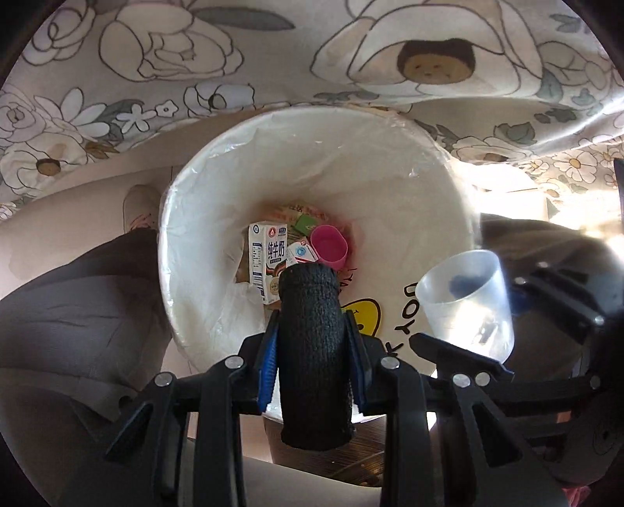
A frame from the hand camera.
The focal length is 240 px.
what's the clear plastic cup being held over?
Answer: the edge of the white bin
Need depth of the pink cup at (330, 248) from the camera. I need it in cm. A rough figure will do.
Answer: 39 centimeters
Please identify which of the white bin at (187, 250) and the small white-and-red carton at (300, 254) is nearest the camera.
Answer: the white bin
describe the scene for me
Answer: The camera looks down into a white bin lined with a plastic bag, with a few small cartons and other bits of rubbish at the bottom. Black gripper hardware crosses the lower part of the view. A flower-patterned fabric hangs along the top, and there's dark grey fabric at the lower left.
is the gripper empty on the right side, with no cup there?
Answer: No, there's a translucent cup at the gripper on the right.
